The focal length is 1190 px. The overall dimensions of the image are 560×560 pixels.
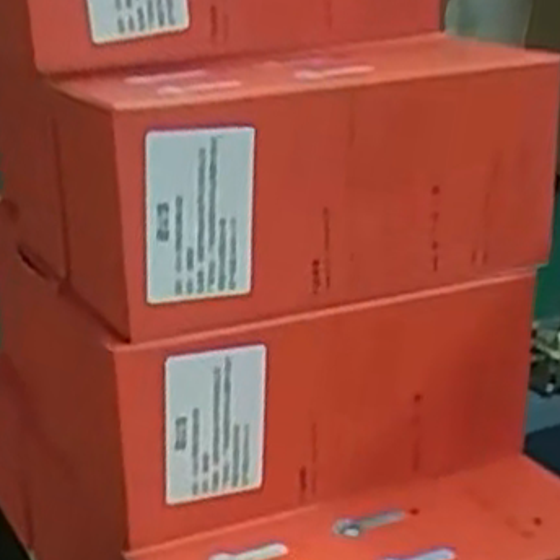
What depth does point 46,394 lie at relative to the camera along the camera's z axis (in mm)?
544

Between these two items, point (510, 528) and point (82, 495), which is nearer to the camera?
point (510, 528)

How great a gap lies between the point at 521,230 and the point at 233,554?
175mm

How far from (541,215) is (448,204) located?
0.149ft

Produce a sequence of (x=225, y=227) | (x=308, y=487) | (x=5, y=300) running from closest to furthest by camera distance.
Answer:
(x=225, y=227) < (x=308, y=487) < (x=5, y=300)

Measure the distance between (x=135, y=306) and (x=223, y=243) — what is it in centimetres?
4.0

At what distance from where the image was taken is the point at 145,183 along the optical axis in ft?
1.362

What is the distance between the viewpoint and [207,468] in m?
0.459

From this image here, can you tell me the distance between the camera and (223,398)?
1.483ft

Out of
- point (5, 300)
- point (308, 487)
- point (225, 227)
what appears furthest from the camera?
point (5, 300)

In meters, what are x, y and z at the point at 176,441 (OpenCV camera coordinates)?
(-0.039, 0.062, 0.451)

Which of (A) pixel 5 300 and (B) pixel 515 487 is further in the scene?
(A) pixel 5 300

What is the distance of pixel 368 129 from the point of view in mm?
440

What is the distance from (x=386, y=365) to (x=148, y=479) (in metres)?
0.107

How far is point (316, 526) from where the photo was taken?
0.472 meters

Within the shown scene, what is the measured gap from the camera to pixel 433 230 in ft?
1.548

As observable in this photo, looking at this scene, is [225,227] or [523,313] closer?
[225,227]

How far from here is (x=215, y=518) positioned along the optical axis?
1.523ft

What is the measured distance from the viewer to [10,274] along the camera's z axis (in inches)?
23.35

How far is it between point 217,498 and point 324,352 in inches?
2.82

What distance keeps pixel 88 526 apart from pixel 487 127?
0.239 meters

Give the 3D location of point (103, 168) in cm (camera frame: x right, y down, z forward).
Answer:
(-6.3, -4.0, 42.9)

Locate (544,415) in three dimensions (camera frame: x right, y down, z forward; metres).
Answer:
(0.132, 0.068, 0.596)
